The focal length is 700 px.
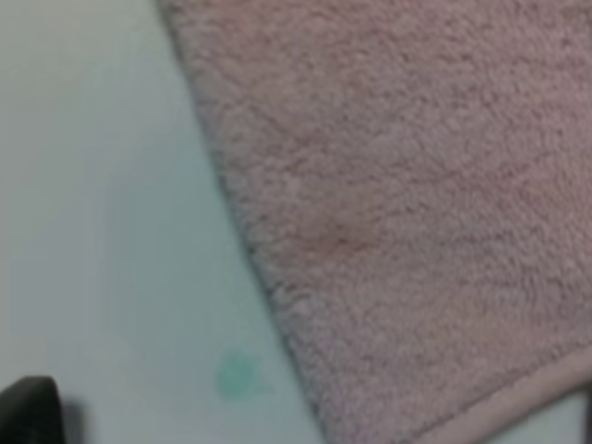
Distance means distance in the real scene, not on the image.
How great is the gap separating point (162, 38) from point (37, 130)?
2.7 cm

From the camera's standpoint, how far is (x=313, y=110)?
0.372ft

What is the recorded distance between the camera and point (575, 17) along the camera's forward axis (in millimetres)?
109

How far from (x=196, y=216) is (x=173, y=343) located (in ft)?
0.077

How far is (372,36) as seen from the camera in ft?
0.369

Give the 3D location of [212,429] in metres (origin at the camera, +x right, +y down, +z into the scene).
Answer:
(-0.015, 0.038, 0.127)

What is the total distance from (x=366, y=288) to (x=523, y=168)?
0.031m

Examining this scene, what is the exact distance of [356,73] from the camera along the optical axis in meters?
0.113

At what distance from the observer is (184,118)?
0.405ft

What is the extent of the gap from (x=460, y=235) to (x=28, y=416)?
2.83 inches

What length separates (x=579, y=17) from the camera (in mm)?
109

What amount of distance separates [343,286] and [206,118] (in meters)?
0.035

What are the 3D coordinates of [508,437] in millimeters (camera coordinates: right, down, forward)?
(39, 39, 127)

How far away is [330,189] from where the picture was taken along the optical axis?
0.114m

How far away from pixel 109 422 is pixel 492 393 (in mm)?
68

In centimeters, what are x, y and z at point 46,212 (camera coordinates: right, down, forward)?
(-4.4, -0.2, 12.5)

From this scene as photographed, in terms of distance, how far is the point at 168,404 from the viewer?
0.416 feet

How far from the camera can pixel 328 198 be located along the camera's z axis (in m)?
0.114
